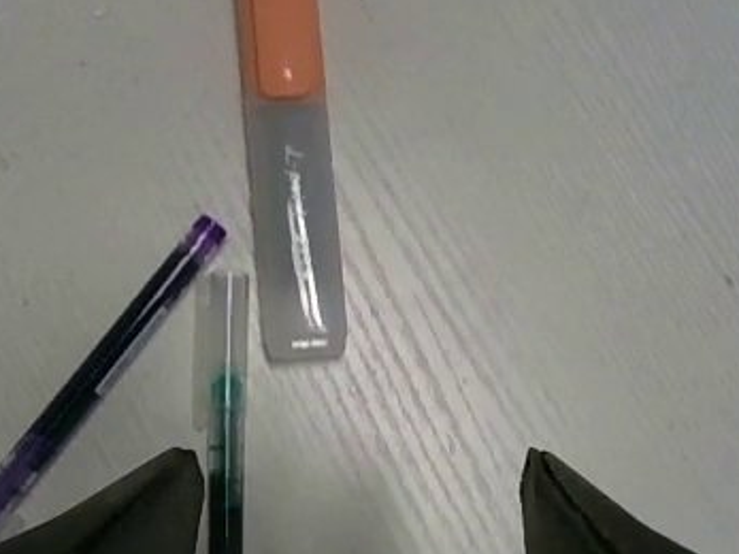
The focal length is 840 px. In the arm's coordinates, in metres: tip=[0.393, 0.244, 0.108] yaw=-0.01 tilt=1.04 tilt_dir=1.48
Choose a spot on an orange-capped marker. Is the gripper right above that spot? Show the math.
Orange-capped marker: at (301, 297)
Going straight down, the gripper lands at: (330, 483)
Error right in the image ≈ -0.010 m
Error up in the image ≈ 0.054 m
Image right, in the arm's axes = (cos(yaw), sin(yaw)) = (cos(-0.01), sin(-0.01)) = (1.000, -0.010)
Image up, in the arm's axes = (-sin(yaw), cos(yaw)) = (0.010, 1.000)
Move = error right × image right + error up × image up = -0.010 × (1.000, -0.010) + 0.054 × (0.010, 1.000) = (-0.009, 0.054) m
Target = tip + move = (0.393, 0.244) + (-0.009, 0.054) = (0.384, 0.298) m
Distance to move = √((-0.009)² + 0.054²) = 0.055 m
Lined up (within 0.02 m)? 0.055 ≥ 0.02, so no
